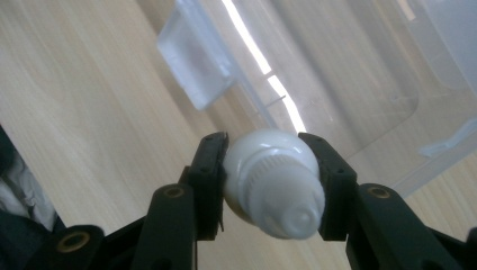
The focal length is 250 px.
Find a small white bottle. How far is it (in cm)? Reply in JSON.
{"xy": [272, 183], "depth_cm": 6.7}
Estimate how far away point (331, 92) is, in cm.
26.2
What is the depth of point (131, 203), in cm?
24.9
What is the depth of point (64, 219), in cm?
24.4
